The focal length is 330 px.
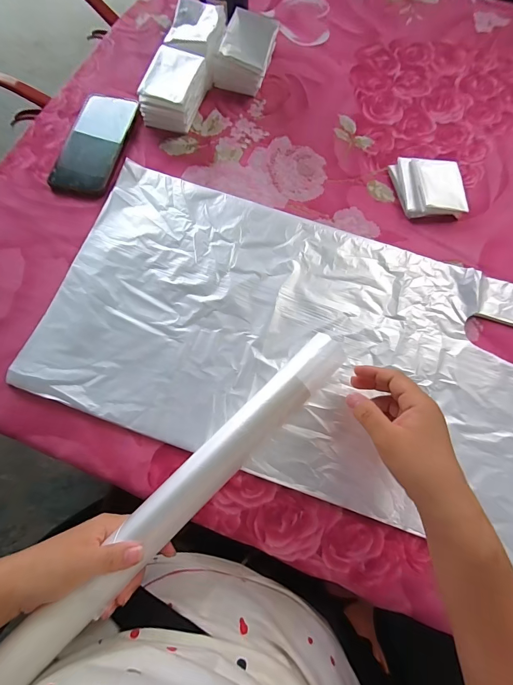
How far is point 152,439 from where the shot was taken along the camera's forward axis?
1.116 ft

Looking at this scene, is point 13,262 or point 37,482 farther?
point 37,482

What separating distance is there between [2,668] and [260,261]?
42.2 centimetres

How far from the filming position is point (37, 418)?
0.346 metres

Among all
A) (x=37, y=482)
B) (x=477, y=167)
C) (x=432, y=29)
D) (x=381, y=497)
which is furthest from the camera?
(x=37, y=482)

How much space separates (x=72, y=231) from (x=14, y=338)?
145 mm

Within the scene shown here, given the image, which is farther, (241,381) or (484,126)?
(484,126)

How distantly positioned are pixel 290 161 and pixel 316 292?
0.195 metres

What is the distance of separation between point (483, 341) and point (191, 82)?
477 millimetres

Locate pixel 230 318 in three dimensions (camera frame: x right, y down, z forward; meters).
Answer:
(-0.030, -0.027, 0.374)

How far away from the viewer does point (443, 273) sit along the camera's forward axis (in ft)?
1.315

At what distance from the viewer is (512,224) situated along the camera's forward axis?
427mm

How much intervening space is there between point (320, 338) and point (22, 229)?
1.251 feet

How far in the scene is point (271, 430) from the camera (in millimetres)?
318

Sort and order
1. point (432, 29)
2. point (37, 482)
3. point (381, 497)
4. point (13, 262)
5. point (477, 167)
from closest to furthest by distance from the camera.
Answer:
point (381, 497)
point (13, 262)
point (477, 167)
point (432, 29)
point (37, 482)

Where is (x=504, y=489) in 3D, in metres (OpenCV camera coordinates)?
(0.248, 0.147, 0.328)

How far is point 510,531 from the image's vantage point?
0.320 metres

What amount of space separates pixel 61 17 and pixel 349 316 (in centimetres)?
175.6

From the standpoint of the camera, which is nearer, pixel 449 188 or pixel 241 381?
pixel 241 381

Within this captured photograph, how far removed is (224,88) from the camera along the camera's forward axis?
1.571 ft

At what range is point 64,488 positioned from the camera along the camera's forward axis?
0.808 m

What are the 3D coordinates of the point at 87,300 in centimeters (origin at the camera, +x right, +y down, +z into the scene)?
(-19.3, -4.8, 37.6)

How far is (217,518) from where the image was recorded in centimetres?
32.4
